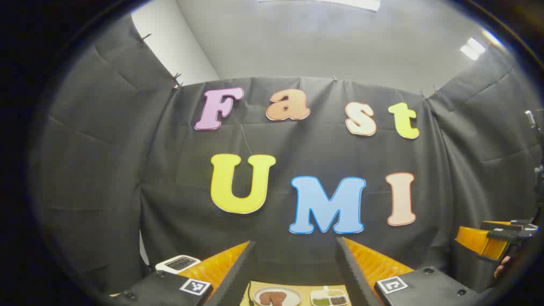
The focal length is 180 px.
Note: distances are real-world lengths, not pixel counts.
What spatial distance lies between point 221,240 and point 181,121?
35.58 inches

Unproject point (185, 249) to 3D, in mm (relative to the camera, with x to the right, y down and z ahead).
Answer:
(-535, 614, 758)

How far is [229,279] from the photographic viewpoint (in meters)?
0.077

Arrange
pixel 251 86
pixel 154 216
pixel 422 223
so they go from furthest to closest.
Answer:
pixel 251 86, pixel 154 216, pixel 422 223

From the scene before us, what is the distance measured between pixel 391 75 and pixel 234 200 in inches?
107.34

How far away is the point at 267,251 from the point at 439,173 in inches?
44.41

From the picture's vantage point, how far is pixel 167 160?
95.6 cm

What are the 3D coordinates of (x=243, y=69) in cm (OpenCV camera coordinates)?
(-52.1, -161.5, 258.0)

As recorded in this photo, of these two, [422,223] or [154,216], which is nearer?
[422,223]

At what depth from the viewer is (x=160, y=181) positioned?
909 millimetres

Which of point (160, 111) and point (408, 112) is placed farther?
point (160, 111)

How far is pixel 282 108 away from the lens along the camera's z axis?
1002 mm

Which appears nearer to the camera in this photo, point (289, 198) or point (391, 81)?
point (289, 198)

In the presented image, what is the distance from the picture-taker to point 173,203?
850 mm

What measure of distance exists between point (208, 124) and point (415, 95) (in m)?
1.513

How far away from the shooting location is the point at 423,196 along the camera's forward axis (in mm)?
645

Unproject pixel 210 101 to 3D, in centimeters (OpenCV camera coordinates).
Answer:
(-43.6, -41.1, 110.6)

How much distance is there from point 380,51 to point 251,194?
253.5 cm

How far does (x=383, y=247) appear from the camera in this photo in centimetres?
59.9

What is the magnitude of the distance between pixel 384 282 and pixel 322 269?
828mm

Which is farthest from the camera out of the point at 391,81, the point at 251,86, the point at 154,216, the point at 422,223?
the point at 391,81

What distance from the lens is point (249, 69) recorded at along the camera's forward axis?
8.397ft

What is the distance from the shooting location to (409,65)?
156.7 cm
